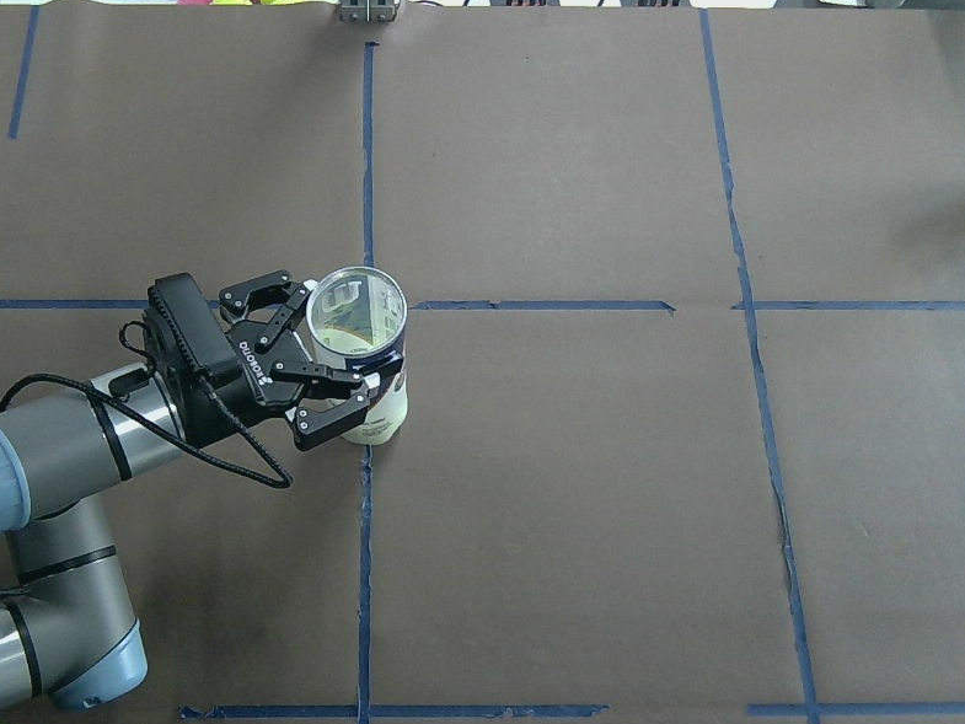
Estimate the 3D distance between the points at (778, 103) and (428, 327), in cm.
49.6
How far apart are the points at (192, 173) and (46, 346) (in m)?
0.25
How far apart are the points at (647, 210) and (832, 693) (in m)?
0.51
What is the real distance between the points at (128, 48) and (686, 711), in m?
0.94
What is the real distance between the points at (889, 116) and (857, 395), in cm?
35.9
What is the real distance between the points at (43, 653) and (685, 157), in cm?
82.1
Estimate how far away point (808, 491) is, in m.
0.83
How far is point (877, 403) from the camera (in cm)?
86.1
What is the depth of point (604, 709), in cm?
75.9
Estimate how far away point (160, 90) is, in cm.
98.8
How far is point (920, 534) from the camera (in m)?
0.82
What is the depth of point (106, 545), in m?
0.67
